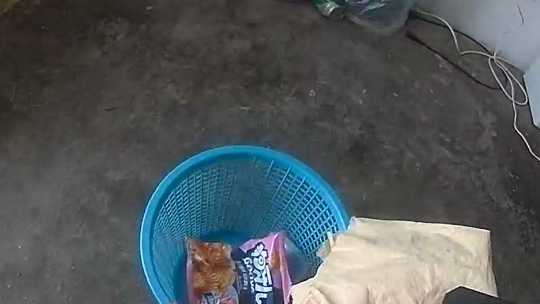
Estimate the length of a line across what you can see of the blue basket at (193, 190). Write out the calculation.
Actual size ≈ 24.2 cm
Edges: (139, 254), (332, 188)
Size in the image = √((332 − 139)² + (254 − 188)²) = 204 px
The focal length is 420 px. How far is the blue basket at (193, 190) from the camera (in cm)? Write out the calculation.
Distance from the camera = focal length × actual size ÷ size in the image = 420 × 24.2 ÷ 204 = 49.8 cm
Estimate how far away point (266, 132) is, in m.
0.815
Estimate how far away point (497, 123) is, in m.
1.020
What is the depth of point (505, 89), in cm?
111.4
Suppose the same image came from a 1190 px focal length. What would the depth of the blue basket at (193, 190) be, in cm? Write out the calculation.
Distance from the camera = focal length × actual size ÷ size in the image = 1190 × 24.2 ÷ 204 = 141.2 cm
